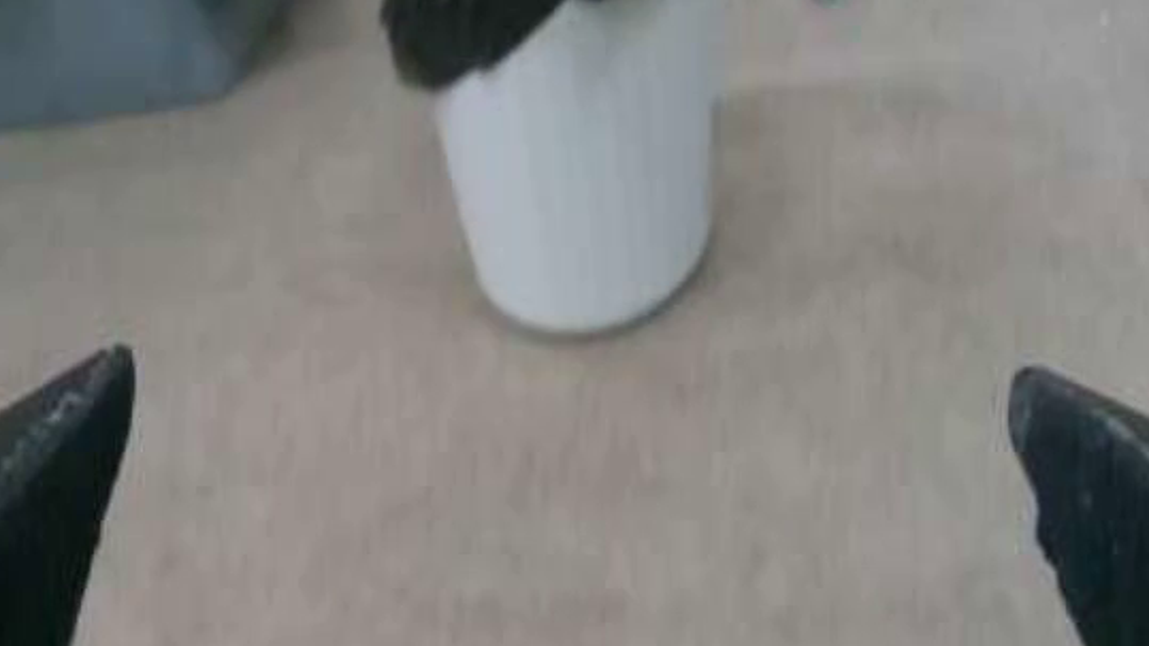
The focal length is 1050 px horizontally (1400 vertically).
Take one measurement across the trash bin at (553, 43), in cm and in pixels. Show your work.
Physical span ≈ 23.9 cm
Edge pixels: (391, 43), (721, 43)
Apparent span = 721 - 391 = 330 px
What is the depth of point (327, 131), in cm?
113.0
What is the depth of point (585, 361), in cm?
80.8
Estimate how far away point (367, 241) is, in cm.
98.2
